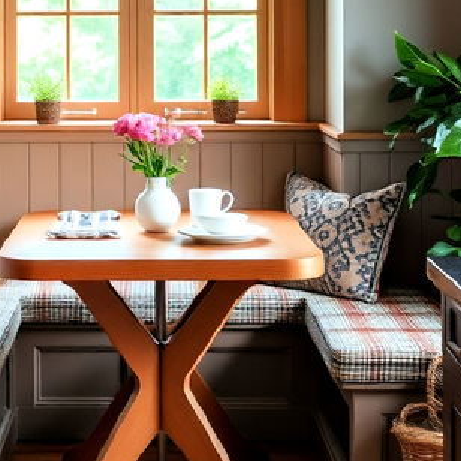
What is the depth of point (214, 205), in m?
3.69
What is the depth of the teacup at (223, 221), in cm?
358.6
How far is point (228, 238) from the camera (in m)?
3.51
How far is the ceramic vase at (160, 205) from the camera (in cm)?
368.9
